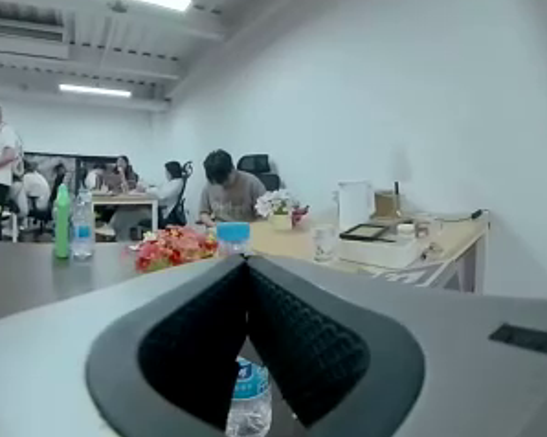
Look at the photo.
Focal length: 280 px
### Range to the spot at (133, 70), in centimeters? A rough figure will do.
383 cm

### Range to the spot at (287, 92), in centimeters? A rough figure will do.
237 cm

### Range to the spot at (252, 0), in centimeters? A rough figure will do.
237 cm

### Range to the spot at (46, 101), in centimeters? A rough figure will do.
380 cm

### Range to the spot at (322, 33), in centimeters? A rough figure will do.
192 cm

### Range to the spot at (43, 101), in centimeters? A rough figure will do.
378 cm

